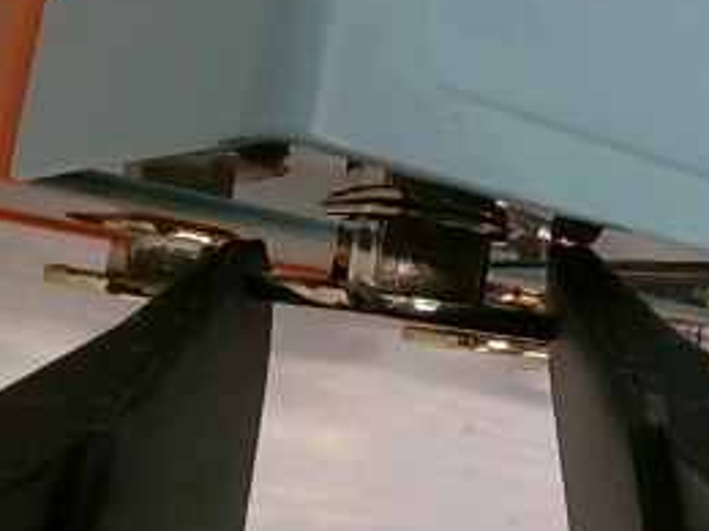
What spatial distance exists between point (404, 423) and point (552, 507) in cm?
5.9

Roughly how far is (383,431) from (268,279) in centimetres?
14.2

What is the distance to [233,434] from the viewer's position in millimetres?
129

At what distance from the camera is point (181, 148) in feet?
0.33

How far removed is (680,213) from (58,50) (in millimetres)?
79

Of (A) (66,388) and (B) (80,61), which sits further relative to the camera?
(B) (80,61)

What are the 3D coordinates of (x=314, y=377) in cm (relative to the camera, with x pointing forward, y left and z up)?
(26.2, 0.9, -2.6)

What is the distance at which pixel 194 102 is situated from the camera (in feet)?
0.32

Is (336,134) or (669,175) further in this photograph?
(669,175)

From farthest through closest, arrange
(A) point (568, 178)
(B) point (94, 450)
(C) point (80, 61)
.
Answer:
(C) point (80, 61), (A) point (568, 178), (B) point (94, 450)

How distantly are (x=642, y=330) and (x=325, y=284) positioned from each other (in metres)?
0.04

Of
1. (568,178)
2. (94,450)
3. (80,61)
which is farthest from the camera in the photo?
(80,61)

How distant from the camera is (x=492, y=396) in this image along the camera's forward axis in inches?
11.55

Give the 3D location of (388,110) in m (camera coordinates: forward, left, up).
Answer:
(0.093, -0.003, 0.014)

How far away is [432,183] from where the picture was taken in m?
0.10

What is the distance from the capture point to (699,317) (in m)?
0.18

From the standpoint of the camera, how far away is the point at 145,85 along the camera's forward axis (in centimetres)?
10.9

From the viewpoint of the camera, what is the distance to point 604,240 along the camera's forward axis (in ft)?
0.43

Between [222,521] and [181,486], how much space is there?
0.80 inches

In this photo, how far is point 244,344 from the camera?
136 mm

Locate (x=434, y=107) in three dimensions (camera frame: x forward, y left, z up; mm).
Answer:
(96, -7, 14)
